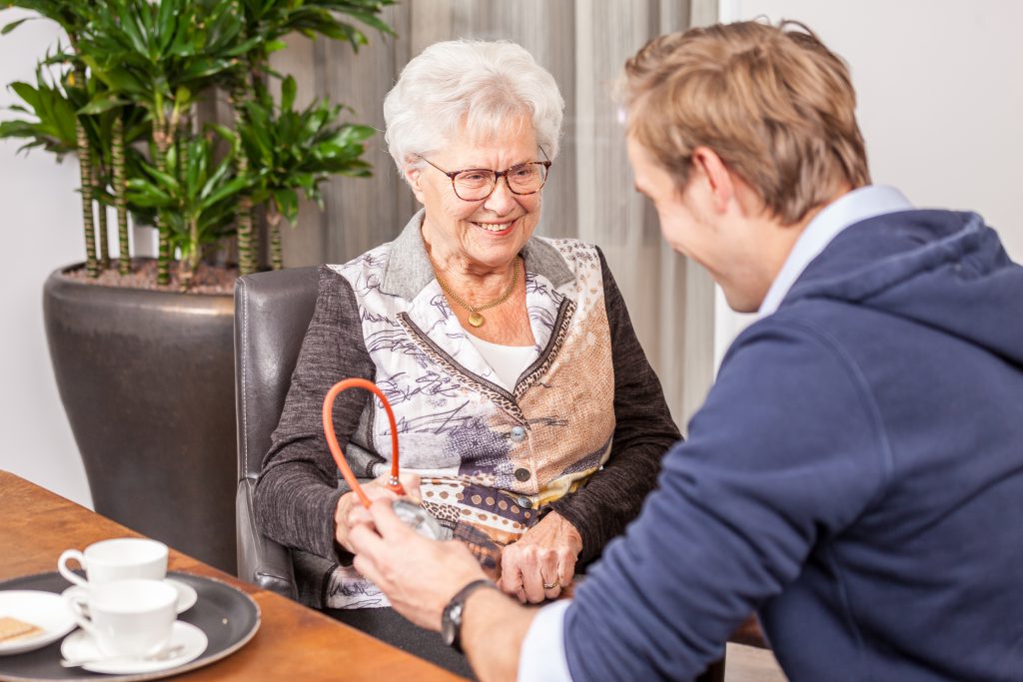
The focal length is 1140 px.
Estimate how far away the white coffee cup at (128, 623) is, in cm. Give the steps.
Edges: (66, 600), (178, 600)
True span ≈ 10.2 cm
Span in pixels = 178 - 66 = 112 px
Distance = focal length × true span / span in pixels = 1140 × 10.2 / 112 = 103.8 cm
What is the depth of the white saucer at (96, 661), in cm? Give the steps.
Edges: (62, 657), (208, 643)
True span ≈ 13.6 cm
Span in pixels = √((208 - 62)² + (657 - 643)²) = 147 px
Distance = focal length × true span / span in pixels = 1140 × 13.6 / 147 = 105.5 cm
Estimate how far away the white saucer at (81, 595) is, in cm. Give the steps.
Edges: (70, 586), (197, 600)
True span ≈ 13.2 cm
Span in pixels = √((197 - 70)² + (600 - 586)²) = 128 px
Distance = focal length × true span / span in pixels = 1140 × 13.2 / 128 = 117.6 cm
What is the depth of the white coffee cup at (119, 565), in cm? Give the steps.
Edges: (57, 567), (168, 556)
True span ≈ 10.9 cm
Span in pixels = √((168 - 57)² + (567 - 556)²) = 112 px
Distance = focal length × true span / span in pixels = 1140 × 10.9 / 112 = 110.9 cm
